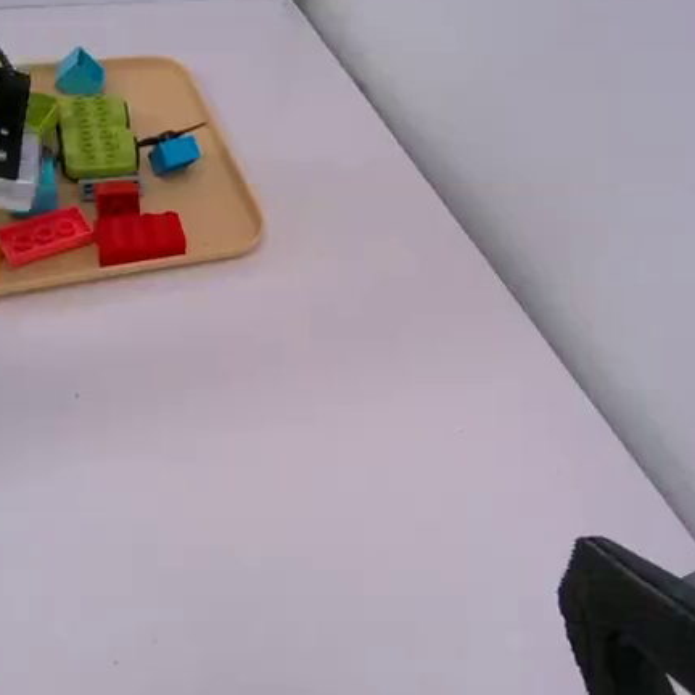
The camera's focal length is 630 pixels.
Input: What forward advance puts the fingertips level with the red block seen at column 58, row 232 in centimetres?
Output: 37.9 centimetres
Input: Left or right of the claw is the red block seen at column 58, row 232?
Output: left
